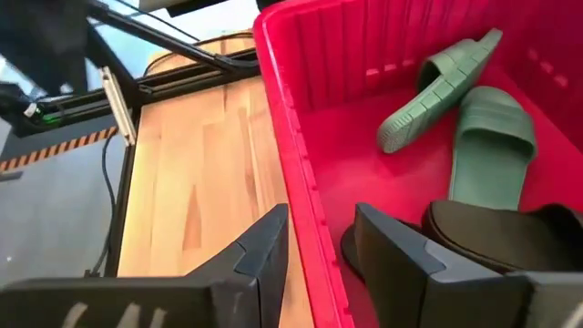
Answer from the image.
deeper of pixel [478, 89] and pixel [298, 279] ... pixel [478, 89]
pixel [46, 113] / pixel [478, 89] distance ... 85.7 cm
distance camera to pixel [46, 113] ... 63.7 cm
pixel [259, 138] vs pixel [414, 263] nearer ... pixel [414, 263]
